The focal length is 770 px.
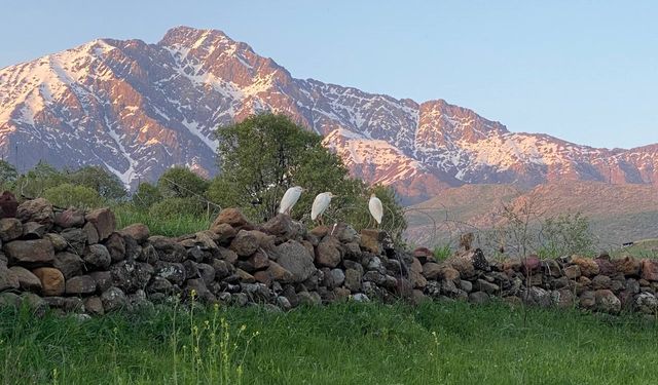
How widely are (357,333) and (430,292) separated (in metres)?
3.10

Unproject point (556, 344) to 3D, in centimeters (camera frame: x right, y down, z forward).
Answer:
(246, 165, 831)

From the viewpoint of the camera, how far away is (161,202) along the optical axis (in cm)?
1958

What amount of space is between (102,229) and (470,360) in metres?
3.54

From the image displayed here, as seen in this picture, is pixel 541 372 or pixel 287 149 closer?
pixel 541 372

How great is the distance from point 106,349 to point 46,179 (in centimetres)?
2830

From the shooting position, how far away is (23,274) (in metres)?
6.41

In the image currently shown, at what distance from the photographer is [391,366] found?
6250mm

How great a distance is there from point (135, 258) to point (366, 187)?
36685 mm

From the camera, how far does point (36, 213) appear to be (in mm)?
6895

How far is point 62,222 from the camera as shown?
23.0ft

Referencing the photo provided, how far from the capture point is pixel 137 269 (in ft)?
23.8

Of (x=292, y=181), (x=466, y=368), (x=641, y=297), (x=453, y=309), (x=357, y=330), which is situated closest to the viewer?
(x=466, y=368)

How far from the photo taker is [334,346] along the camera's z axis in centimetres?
689

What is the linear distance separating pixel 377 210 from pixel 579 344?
11.7 feet

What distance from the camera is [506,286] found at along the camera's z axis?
11.5 meters

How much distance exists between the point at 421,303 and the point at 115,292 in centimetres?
416

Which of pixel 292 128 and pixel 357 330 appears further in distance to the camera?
pixel 292 128

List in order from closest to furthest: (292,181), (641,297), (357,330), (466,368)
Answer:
1. (466,368)
2. (357,330)
3. (641,297)
4. (292,181)

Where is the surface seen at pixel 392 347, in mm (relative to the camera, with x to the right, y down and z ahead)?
(583, 1430, 7082)

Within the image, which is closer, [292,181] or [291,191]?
[291,191]

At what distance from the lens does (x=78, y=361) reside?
18.1ft

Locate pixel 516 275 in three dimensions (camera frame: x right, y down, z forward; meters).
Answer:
(2.87, 1.27, 11.76)
